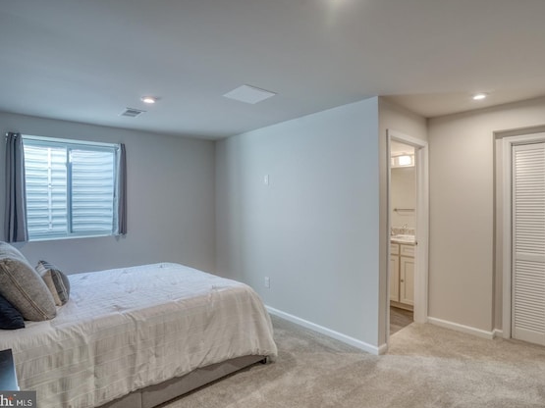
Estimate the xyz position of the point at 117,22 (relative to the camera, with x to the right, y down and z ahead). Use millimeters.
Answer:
(-832, -979, 1811)

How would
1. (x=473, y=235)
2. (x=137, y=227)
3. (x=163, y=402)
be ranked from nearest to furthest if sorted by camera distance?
(x=163, y=402)
(x=473, y=235)
(x=137, y=227)

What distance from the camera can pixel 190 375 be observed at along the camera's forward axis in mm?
2444

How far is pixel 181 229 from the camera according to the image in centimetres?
505

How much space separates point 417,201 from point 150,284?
3.00 m

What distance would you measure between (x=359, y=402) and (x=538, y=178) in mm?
2729

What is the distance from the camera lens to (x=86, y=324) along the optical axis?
6.86 ft

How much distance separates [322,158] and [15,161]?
11.0 ft

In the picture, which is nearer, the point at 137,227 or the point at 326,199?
the point at 326,199

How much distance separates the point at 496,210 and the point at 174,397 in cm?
346

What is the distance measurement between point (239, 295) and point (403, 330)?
2028mm

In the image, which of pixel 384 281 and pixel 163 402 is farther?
pixel 384 281

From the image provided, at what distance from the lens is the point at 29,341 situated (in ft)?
6.15

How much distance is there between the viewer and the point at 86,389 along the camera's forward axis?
1982 millimetres

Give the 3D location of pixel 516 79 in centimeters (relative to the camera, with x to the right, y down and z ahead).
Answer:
(195, -99, 259)

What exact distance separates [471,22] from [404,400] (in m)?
2.43

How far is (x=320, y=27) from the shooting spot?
6.05 feet

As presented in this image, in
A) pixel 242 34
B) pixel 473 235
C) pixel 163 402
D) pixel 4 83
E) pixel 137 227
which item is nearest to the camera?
pixel 242 34

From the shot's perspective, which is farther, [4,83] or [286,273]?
[286,273]

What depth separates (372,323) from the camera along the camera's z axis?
3075 mm

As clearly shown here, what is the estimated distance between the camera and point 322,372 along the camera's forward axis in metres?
2.71

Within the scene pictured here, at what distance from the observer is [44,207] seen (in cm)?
405

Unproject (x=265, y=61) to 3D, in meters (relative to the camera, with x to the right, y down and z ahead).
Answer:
(-0.05, -0.99, 2.30)
